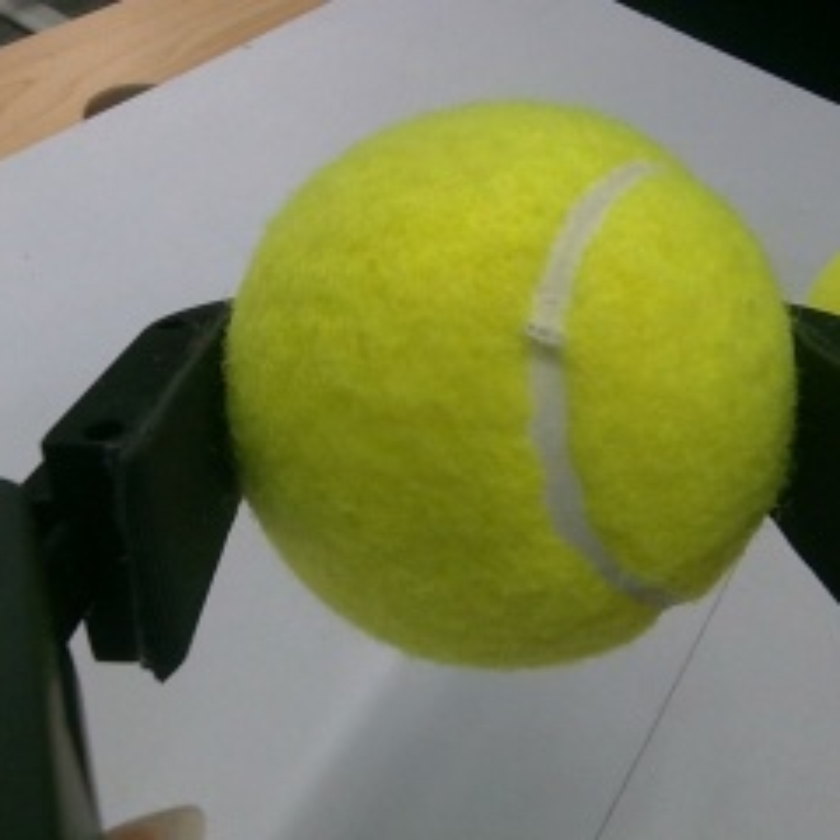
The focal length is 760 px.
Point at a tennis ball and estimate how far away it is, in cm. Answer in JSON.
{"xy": [512, 341], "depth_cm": 7.4}
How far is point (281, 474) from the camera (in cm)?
8.8
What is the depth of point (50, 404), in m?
0.229
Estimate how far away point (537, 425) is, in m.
0.076
